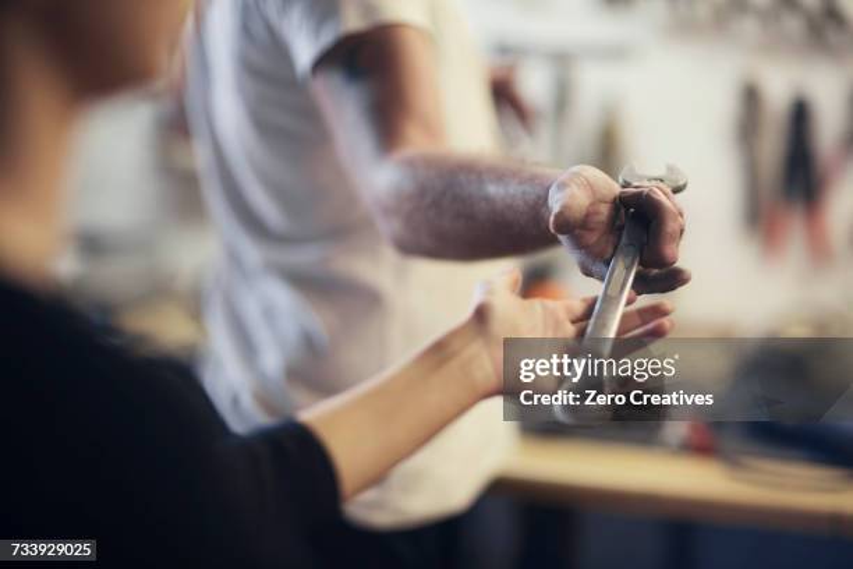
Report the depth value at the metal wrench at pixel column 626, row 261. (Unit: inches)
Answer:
approx. 44.3 in
